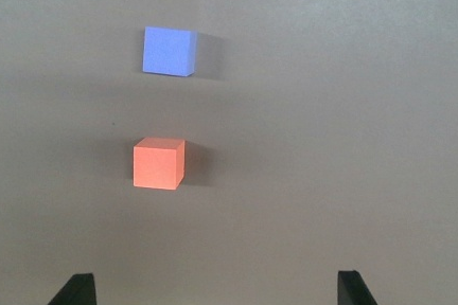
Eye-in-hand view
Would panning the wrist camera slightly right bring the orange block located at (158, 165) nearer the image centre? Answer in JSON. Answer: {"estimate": "no"}
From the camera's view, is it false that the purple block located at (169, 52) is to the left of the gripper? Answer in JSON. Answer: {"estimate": "no"}
